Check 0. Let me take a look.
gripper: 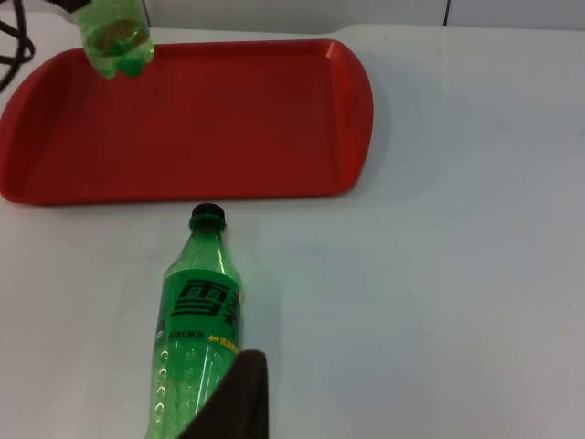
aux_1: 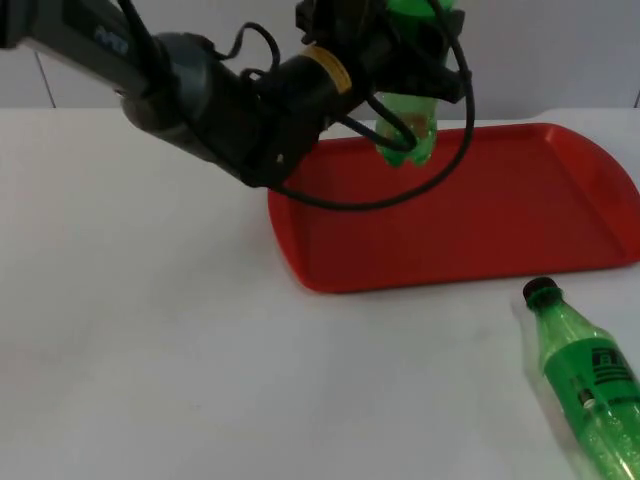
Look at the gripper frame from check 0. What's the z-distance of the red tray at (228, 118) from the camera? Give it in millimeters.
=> 616
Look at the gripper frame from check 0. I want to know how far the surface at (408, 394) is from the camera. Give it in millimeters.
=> 401
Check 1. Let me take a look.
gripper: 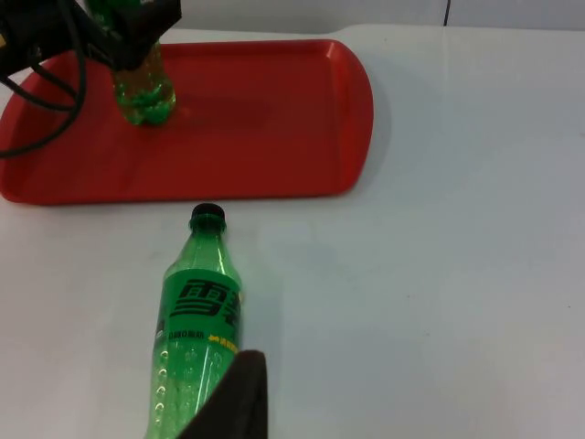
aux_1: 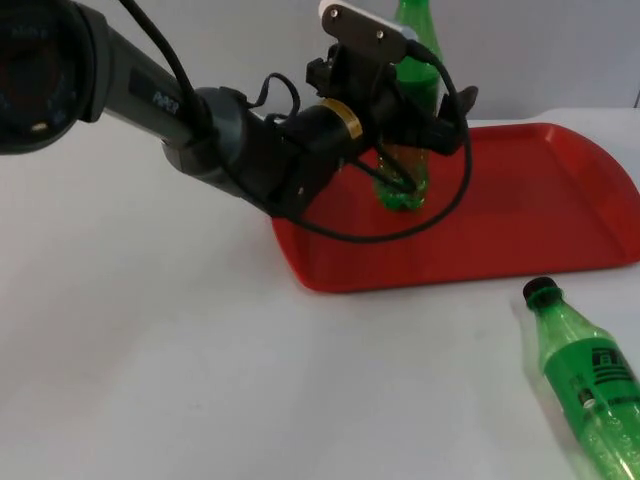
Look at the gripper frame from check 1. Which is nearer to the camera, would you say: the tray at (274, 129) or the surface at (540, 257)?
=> surface at (540, 257)
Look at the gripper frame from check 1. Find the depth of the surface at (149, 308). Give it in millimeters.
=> 460
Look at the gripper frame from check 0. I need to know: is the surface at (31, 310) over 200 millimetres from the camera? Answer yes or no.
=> yes
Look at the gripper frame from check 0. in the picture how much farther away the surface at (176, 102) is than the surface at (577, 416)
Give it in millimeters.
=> 252
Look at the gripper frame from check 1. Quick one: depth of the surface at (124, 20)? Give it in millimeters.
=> 480
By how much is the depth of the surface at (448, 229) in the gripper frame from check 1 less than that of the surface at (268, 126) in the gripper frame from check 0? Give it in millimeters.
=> 102
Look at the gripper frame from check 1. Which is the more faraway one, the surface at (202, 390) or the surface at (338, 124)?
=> surface at (338, 124)
